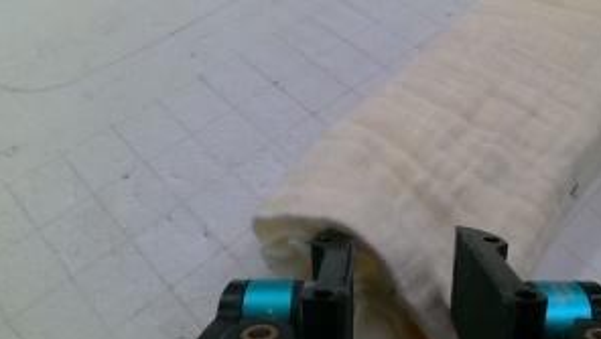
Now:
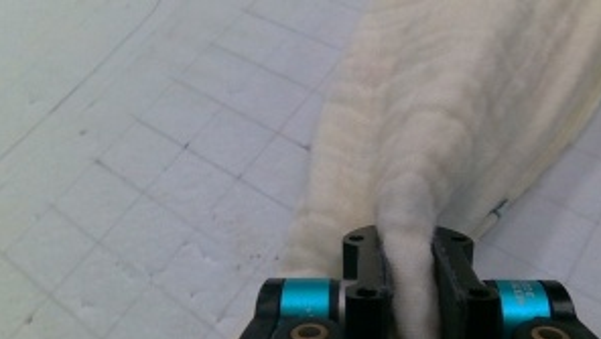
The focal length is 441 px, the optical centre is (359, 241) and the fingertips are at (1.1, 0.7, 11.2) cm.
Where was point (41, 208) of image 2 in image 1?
[149, 100]
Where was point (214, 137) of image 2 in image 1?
[299, 81]
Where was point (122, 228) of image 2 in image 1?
[213, 128]
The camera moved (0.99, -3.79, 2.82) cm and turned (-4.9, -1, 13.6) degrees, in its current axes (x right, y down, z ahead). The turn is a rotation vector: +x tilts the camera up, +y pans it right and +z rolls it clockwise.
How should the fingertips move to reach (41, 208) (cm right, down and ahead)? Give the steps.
In image 1: (149, 100)
Lens distortion: small
Without the rotation = (149, 100) rotated by (4.9, 1, -13.6) degrees = (121, 113)
Disparity in y = 113 - 208 = -95 px
Pixels from centre = 113 - 241 = -128 px
Depth = (focal length * move down - pixels from centre * move ahead) / disparity = (441 * (-3.79) - (-128) * 2.82) / (-95) = (-1671.39 - (-360.96)) / (-95) = -1310.43 / (-95) = 13.8 cm
Right of the camera: about -10.1 cm
Down from the camera: about -1.1 cm
Offset = (right, down, depth) - fingertips = (-10.1, -1.1, 13.8) - (1.1, 0.7, 11.2) = (-11.2, -1.8, 2.6) cm
Would the fingertips close on that exact spot? no
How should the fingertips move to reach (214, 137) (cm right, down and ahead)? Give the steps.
In image 1: (299, 81)
Lens distortion: small
Without the rotation = (299, 81) rotated by (4.9, 1, -13.6) degrees = (263, 56)
Disparity in y = 56 - 137 = -81 px
Pixels from centre = 56 - 241 = -185 px
Depth = (focal length * move down - pixels from centre * move ahead) / disparity = (441 * (-3.79) - (-185) * 2.82) / (-81) = (-1671.39 - (-521.7)) / (-81) = -1149.69 / (-81) = 14.2 cm
Right of the camera = (x - centre x) * depth / focal length = (214 - 359) * 14.2 / 441 = -4.7 cm
Down from the camera = (y - centre y) * depth / focal length = (137 - 241) * 14.2 / 441 = -3.3 cm
Offset = (right, down, depth) - fingertips = (-4.7, -3.3, 14.2) - (1.1, 0.7, 11.2) = (-5.8, -4.0, 3.0) cm
Would the fingertips close on that exact spot? no
